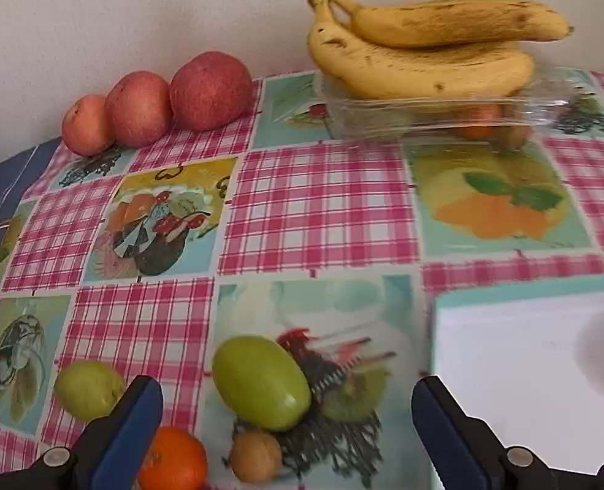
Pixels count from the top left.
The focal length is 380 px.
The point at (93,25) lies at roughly 32.4 cm from the camera.
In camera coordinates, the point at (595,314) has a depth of 16.0 cm.
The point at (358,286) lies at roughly 20.5 cm from the camera.
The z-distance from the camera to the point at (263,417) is 15.4 cm.
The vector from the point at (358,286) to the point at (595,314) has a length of 14.0 cm.
